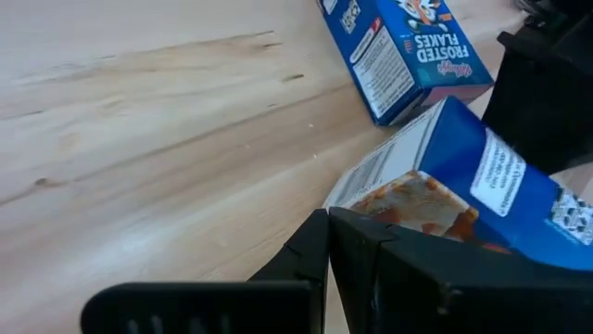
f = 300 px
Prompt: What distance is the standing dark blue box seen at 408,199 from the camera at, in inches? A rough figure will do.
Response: 4 in

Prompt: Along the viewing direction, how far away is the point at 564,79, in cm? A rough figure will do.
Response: 14 cm

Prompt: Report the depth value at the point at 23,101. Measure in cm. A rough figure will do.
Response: 12 cm

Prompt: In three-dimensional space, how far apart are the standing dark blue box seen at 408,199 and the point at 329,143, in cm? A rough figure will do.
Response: 8 cm

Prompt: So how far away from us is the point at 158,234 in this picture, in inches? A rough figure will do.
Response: 5 in

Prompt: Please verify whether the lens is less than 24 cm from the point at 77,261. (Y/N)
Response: Y

